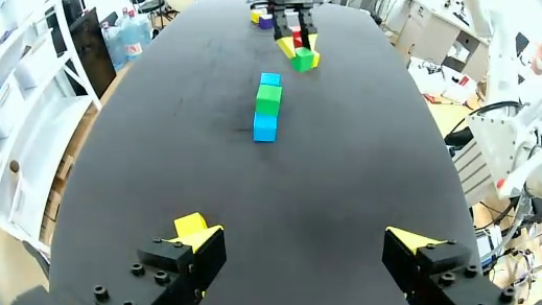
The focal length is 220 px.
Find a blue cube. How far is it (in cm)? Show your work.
Location: (264, 123)
Opposite edges: (264, 115), (264, 141)
Apparent size = 141 − 115 = 26 px
True size ≈ 3.6 cm
Distance = focal length × true size ÷ apparent size = 220 × 3.6 ÷ 26 = 30.5 cm
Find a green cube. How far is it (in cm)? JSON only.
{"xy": [268, 97], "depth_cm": 27.8}
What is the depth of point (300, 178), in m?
0.29
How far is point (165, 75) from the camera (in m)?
0.36
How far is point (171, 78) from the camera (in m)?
0.36
